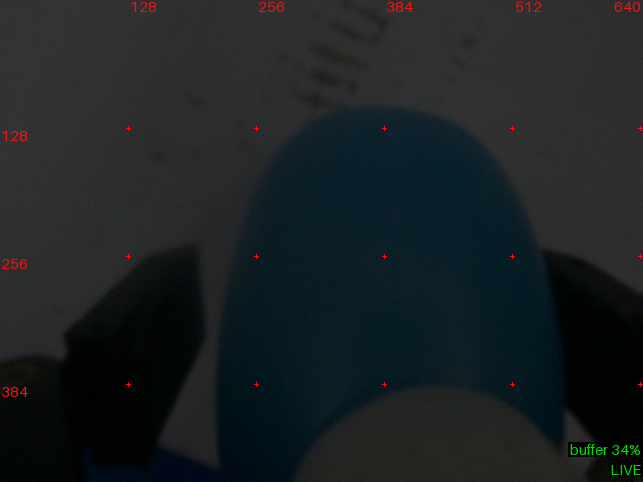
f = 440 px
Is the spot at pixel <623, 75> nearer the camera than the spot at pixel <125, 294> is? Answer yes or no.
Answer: No
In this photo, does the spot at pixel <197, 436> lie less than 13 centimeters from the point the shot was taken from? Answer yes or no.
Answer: No
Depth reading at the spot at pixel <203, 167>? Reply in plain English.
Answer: I'd estimate 21.0 centimeters.
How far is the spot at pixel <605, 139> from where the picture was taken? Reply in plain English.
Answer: 22.3 centimeters, roughly.
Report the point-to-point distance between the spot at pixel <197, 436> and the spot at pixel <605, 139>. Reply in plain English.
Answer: Roughly 26.5 centimeters in a straight line.
